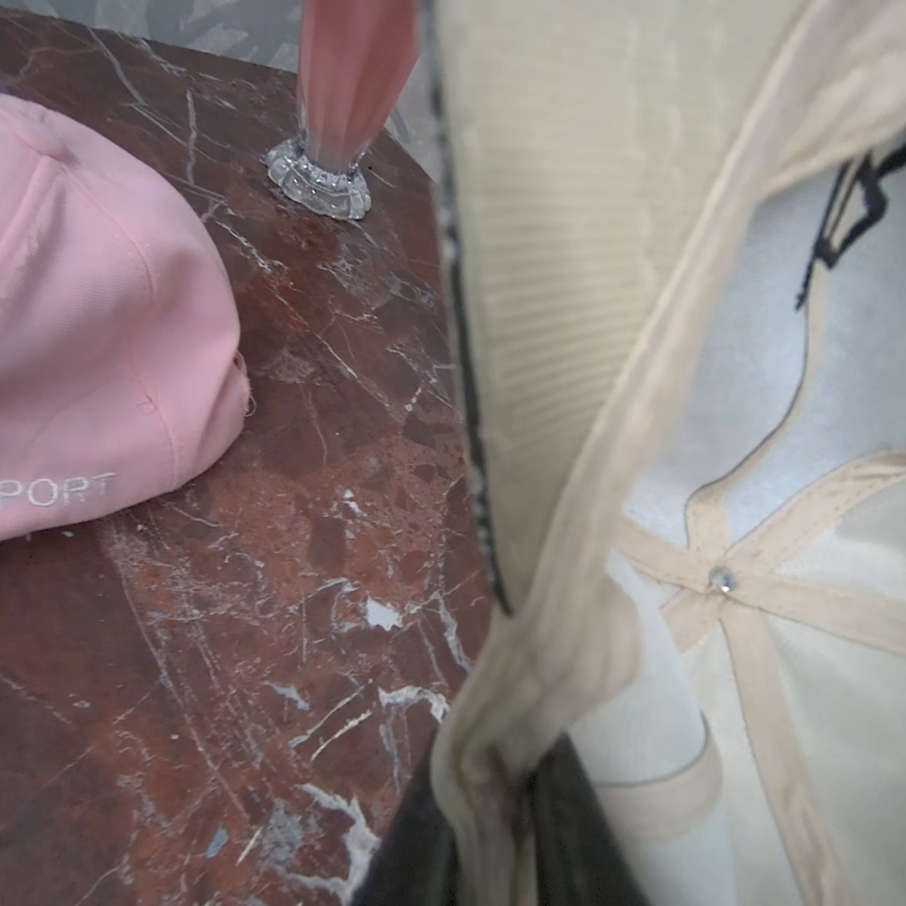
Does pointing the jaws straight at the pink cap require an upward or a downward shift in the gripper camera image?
up
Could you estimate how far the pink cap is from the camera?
0.174m
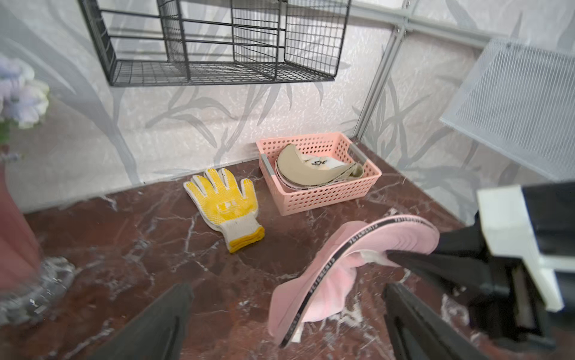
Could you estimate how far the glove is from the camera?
0.473m
